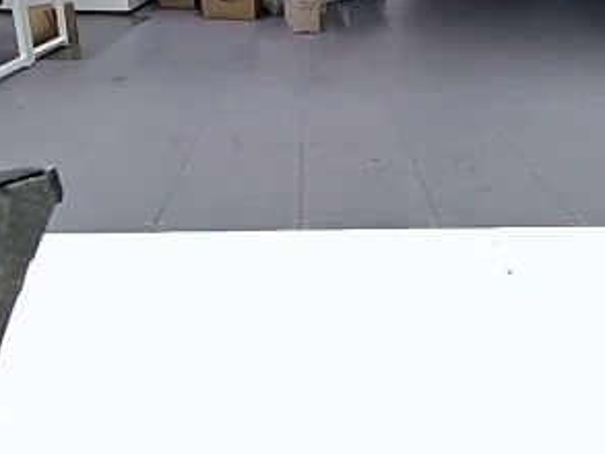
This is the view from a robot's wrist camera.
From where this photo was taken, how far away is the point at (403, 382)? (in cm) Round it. 42
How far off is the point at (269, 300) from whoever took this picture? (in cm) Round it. 51
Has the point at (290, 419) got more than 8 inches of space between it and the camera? yes
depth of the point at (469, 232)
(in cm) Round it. 59
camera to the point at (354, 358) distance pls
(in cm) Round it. 44
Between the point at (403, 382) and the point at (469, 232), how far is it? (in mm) 215
